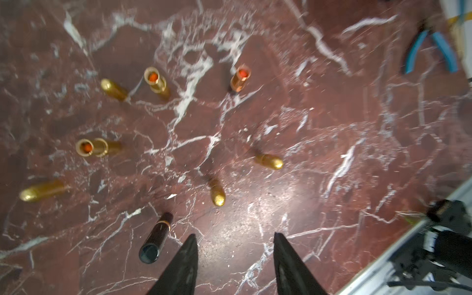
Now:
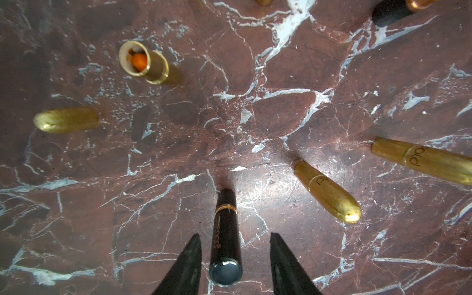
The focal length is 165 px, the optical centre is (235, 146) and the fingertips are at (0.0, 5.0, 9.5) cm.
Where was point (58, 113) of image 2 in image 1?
[35, 187]
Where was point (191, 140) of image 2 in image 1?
[133, 184]
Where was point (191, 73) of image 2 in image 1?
[127, 143]
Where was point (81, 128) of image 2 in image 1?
[51, 195]
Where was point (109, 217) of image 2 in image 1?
[75, 261]
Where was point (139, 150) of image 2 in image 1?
[96, 201]
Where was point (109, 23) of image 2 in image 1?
[70, 125]
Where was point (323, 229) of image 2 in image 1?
[243, 224]
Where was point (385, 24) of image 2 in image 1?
[237, 94]
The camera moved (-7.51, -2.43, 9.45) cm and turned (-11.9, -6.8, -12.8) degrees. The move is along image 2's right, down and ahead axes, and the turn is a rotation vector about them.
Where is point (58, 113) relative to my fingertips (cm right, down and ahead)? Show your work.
Same point in image 1: (35, 187)
Lens distortion: small
With the camera's turn undone = (35, 187) rotated by (11.9, 6.8, 12.8) degrees = (78, 112)
Disparity in x = 78 - 58 = 20 px
Pixels from centre = 78 - 235 = -157 px
Depth = (focal length × move right - pixels from centre × move ahead) / disparity = (165 × (-7.51) - (-157) × 9.45) / 20 = (-1239.15 - (-1483.65)) / 20 = 244.5 / 20 = 12.2 cm
Right of the camera = (x - centre x) × depth / focal length = (58 - 235) × 12.2 / 165 = -13.1 cm
Down from the camera = (y - centre y) × depth / focal length = (113 - 146) × 12.2 / 165 = -2.4 cm
From the fingertips = (right, down, depth) - fingertips = (-13.1, -2.4, 12.2) - (0.0, 5.0, 9.5) = (-13.1, -7.4, 2.7) cm
If I closed now, would that point be between the fingertips? no
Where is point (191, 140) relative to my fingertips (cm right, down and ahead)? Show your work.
Same point in image 1: (133, 184)
Lens distortion: small
With the camera's turn undone = (133, 184) rotated by (11.9, 6.8, 12.8) degrees = (158, 129)
Disparity in x = 158 - 191 = -33 px
Pixels from centre = 158 - 235 = -77 px
Depth = (focal length × move right - pixels from centre × move ahead) / disparity = (165 × (-7.51) - (-77) × 9.45) / (-33) = (-1239.15 - (-727.65)) / (-33) = -511.5 / (-33) = 15.5 cm
Right of the camera = (x - centre x) × depth / focal length = (191 - 235) × 15.5 / 165 = -4.1 cm
Down from the camera = (y - centre y) × depth / focal length = (140 - 146) × 15.5 / 165 = -0.6 cm
From the fingertips = (right, down, depth) - fingertips = (-4.1, -0.6, 15.5) - (0.0, 5.0, 9.5) = (-4.1, -5.6, 6.0) cm
If I closed now, would that point be between the fingertips? no
